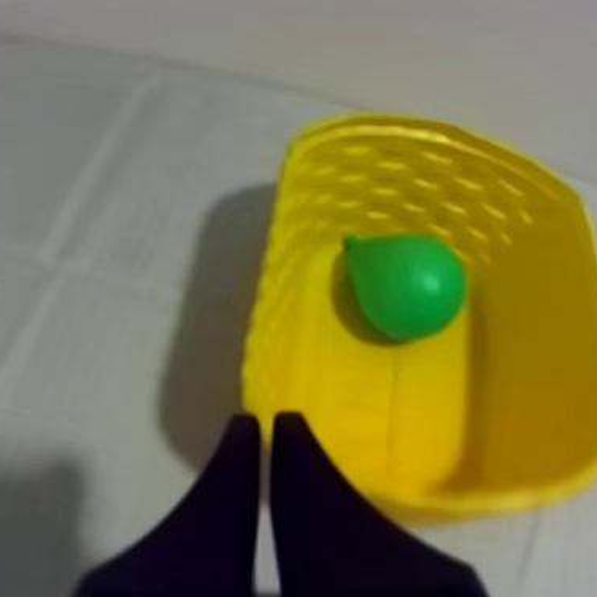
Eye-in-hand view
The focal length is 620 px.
How wide is the pear at (405, 286) from the gripper's point of view? Answer in a sentence. -> For the pear at (405, 286), the width is 0.074 metres.
How far is the basket at (551, 397) from where the picture was taken? Answer in a sentence. -> From where the picture was taken, the basket at (551, 397) is about 0.312 metres away.
The pear at (405, 286) is how far from the basket at (551, 397)? Answer in a sentence. -> In the real scene, the basket at (551, 397) and the pear at (405, 286) are separated by 0.110 metres, point to point.
